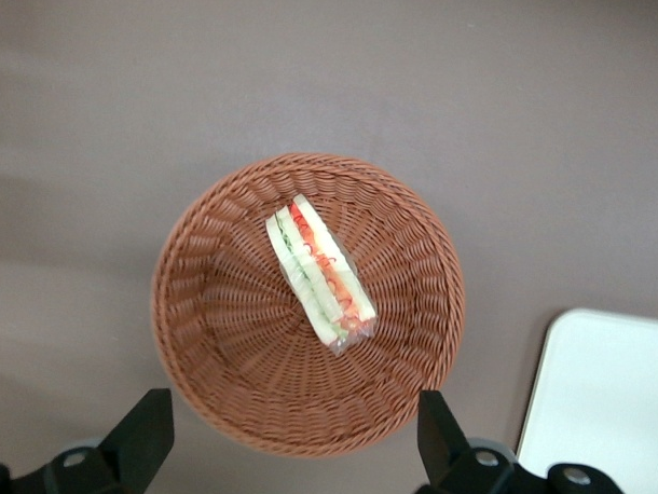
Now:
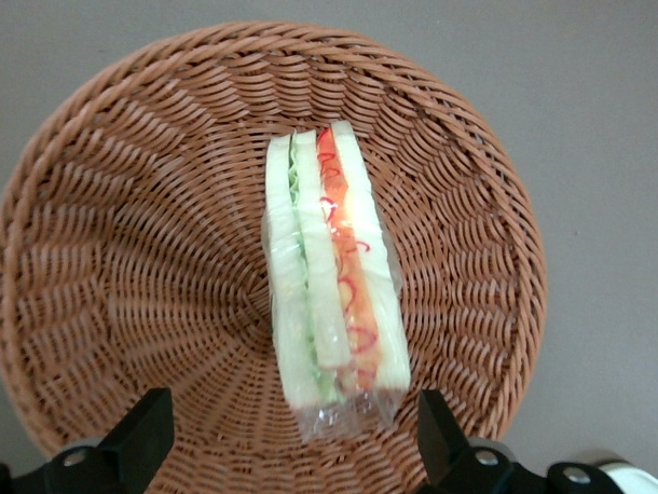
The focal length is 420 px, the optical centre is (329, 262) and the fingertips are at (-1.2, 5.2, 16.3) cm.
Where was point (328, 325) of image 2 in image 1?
[327, 303]
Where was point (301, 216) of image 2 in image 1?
[297, 258]
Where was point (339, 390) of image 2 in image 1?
[343, 329]
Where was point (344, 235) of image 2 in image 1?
[321, 258]
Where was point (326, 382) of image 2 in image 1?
[336, 328]
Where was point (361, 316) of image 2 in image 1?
[342, 293]
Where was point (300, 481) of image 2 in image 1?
[330, 413]
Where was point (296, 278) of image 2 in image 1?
[306, 289]
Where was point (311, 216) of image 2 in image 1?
[302, 256]
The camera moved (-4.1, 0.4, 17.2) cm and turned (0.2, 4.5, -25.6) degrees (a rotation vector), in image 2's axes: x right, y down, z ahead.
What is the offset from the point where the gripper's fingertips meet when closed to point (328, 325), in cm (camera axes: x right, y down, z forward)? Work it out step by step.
Match in image 1: (327, 303)
Lens distortion: small
Without the rotation = (327, 303) rotated by (-0.2, -4.5, 25.6) degrees = (277, 292)
Disparity in x = 277 - 328 = -51 px
Pixels from centre = 277 - 329 = -52 px
Depth = (focal length * move right - pixels from centre * move ahead) / disparity = (420 * (-4.1) - (-52) * 17.2) / (-51) = (-1722 - (-894.4)) / (-51) = -827.6 / (-51) = 16.2 cm
Right of the camera = (x - centre x) * depth / focal length = (328 - 329) * 16.2 / 420 = 0.0 cm
Down from the camera = (y - centre y) * depth / focal length = (325 - 262) * 16.2 / 420 = 2.4 cm
From the fingertips = (right, down, depth) - fingertips = (0.0, 2.4, 16.2) - (-1.2, 5.2, 16.3) = (1.2, -2.8, -0.1) cm
Would closing now pinch that exact spot? no
